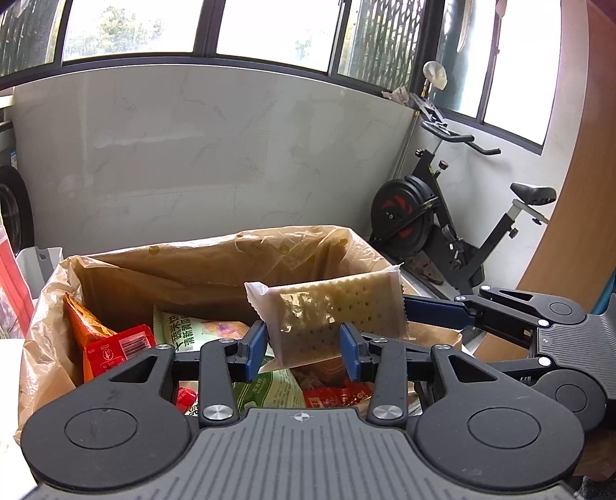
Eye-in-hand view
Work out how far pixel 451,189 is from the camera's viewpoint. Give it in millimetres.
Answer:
1587 mm
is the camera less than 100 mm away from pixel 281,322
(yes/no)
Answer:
no
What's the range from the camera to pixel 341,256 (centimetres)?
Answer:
31.2 cm
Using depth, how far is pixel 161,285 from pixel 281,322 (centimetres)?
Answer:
16.9 cm
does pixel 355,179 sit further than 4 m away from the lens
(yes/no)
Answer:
no
